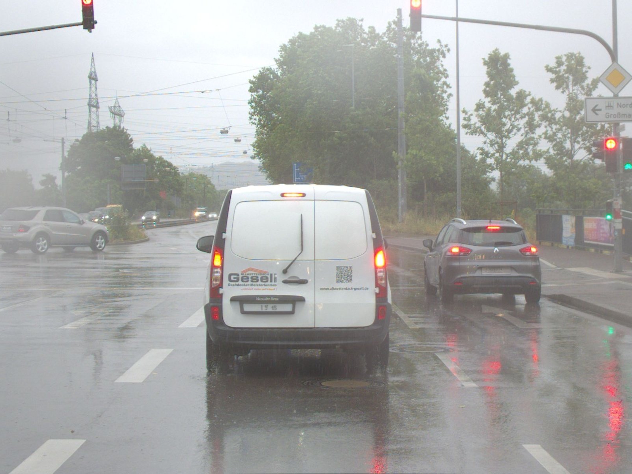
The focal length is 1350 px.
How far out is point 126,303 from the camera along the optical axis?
40.4 feet

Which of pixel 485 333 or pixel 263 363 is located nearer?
pixel 263 363

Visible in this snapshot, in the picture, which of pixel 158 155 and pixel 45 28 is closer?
pixel 158 155

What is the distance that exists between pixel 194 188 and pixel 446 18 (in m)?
20.6

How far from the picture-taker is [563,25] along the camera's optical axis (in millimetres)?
31863

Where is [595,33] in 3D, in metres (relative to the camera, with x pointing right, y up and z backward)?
(6.60, 4.77, -31.82)

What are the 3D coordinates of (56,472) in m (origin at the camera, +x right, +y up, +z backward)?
(-1.53, -1.37, -7.99)

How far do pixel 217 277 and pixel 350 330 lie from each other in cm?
131

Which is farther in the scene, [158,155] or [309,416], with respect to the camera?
[158,155]

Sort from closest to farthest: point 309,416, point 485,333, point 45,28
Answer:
point 309,416 → point 485,333 → point 45,28

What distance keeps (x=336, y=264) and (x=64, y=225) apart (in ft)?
131

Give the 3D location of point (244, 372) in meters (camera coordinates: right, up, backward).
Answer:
(-0.65, -1.22, -12.27)

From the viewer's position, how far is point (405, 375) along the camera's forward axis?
41.1 ft

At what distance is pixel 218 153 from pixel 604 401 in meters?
21.7

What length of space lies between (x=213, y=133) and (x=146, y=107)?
668mm

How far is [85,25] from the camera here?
31.9 m

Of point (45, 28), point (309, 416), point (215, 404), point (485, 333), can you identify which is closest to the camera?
point (309, 416)

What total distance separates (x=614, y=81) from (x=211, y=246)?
19.2 m

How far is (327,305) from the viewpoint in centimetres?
1229

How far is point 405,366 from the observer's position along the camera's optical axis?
40.4 ft

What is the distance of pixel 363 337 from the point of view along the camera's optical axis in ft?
40.5

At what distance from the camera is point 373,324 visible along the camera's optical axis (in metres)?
12.3

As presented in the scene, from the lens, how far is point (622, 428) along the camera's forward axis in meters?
32.0
